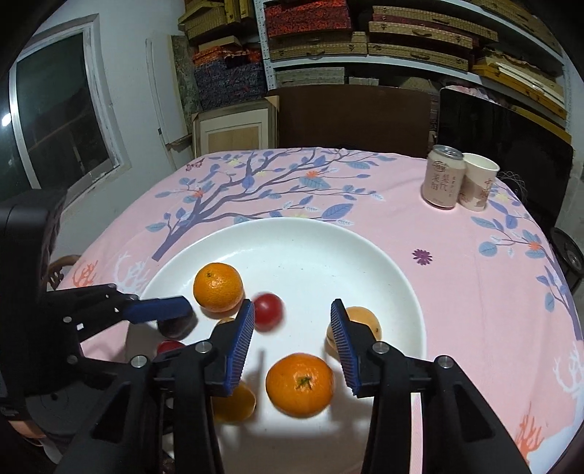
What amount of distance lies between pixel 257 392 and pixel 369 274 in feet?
0.470

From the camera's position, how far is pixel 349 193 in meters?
0.346

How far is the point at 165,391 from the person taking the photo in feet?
0.199

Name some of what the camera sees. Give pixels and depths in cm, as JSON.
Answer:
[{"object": "drink can", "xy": [443, 177], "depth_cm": 26.7}, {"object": "plate", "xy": [292, 223], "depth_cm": 25.0}, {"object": "paper cup", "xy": [477, 182], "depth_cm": 25.2}, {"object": "small red fruit", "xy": [268, 312], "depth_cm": 17.6}, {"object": "yellow fruit", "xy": [367, 317], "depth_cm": 14.7}]

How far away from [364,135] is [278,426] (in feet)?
4.028

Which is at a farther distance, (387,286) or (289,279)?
(289,279)

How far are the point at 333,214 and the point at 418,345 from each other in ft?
0.706

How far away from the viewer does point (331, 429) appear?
0.118 meters

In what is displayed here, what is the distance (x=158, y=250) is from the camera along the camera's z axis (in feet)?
0.981

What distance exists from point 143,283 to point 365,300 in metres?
0.273

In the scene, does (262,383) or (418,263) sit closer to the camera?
(262,383)

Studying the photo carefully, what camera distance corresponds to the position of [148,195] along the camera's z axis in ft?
1.456

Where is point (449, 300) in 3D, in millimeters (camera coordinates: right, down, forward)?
(161, 53, 188)

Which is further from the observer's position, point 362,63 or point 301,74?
point 301,74

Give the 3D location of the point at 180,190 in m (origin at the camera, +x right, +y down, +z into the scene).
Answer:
(-0.249, -0.128, 0.440)

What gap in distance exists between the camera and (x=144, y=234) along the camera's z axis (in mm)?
332

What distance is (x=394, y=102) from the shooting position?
0.871m

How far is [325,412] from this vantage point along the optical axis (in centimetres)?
13.0
